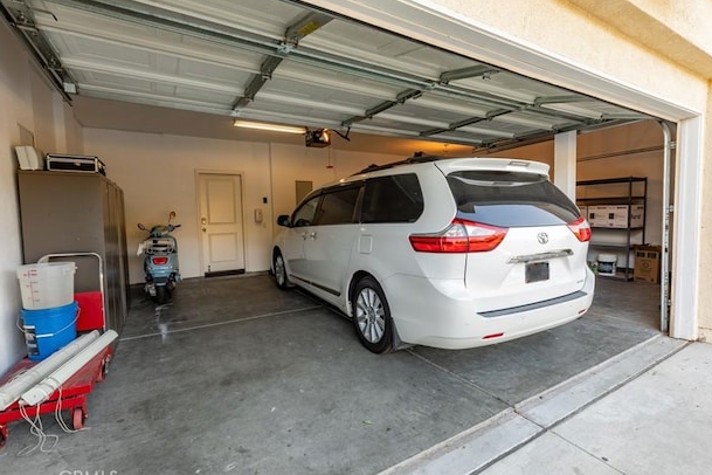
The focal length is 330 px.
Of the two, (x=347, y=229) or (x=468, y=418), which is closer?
(x=468, y=418)

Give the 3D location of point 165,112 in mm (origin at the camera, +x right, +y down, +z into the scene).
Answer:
(-2801, -1833, 4953)

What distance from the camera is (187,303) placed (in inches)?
191

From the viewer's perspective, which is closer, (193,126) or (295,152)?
(193,126)

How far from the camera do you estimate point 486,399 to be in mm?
2243

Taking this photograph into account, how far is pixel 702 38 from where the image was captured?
2591 mm

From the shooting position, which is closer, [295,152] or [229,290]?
[229,290]

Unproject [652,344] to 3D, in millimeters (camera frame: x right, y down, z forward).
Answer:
(2793, 1005, 3104)

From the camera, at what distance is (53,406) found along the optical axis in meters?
1.91

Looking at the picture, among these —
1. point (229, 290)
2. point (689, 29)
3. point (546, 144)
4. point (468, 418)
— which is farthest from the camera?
point (546, 144)

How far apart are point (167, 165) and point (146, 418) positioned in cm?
550

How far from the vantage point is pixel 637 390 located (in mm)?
2336

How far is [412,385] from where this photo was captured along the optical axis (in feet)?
7.97

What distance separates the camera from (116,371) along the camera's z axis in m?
2.74

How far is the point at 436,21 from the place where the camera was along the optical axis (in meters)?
1.56

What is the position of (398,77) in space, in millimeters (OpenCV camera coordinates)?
(352, -1332, 2785)

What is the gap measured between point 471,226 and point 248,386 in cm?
196

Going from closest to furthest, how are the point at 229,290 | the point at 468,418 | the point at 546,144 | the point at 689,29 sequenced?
the point at 468,418
the point at 689,29
the point at 229,290
the point at 546,144

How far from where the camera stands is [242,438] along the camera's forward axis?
1.90 m

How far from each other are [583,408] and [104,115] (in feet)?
22.2

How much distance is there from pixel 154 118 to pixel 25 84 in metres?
2.35

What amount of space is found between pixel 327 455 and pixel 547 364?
198 cm

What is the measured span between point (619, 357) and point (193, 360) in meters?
3.66
